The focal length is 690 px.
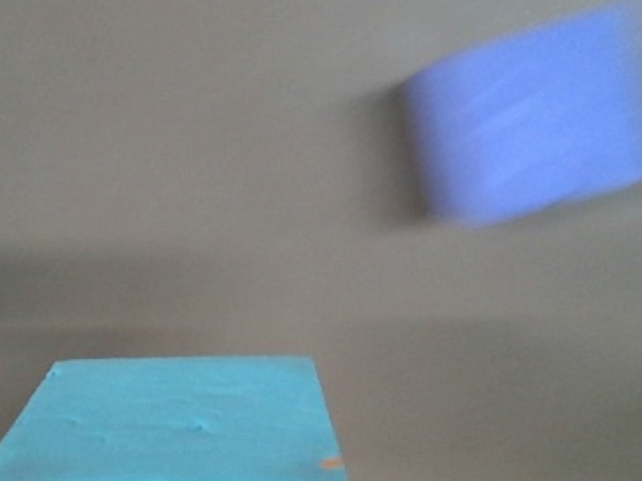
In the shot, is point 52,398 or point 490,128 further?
point 490,128

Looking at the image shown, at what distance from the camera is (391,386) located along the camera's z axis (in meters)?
0.311

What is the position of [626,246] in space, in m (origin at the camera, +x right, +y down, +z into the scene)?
(0.129, 0.003, 0.311)

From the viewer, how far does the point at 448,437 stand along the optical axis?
31.5cm

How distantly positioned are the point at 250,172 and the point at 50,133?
0.089 meters

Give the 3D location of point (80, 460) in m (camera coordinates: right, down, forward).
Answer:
(-0.042, 0.038, 0.113)

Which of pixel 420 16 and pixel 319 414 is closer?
pixel 319 414

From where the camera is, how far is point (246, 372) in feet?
0.509

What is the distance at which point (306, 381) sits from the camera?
0.494 feet

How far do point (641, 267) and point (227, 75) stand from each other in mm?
195

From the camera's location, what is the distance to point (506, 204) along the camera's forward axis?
0.807 feet

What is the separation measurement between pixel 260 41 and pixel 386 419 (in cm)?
17.5

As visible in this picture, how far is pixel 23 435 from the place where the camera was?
0.120 m

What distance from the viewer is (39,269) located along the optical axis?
0.295m

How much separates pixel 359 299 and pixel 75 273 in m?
0.128

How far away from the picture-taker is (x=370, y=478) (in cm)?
31.5

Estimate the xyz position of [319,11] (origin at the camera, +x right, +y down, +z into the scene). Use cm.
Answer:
(-0.2, -9.5, 29.2)

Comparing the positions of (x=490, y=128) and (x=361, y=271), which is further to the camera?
(x=361, y=271)

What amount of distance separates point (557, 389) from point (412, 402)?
0.064m

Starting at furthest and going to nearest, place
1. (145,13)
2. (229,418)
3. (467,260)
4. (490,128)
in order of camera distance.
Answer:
(467,260) → (145,13) → (490,128) → (229,418)

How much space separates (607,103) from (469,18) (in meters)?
0.078

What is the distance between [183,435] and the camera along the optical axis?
0.124 metres

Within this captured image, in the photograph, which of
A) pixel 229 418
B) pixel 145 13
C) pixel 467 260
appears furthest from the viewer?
pixel 467 260
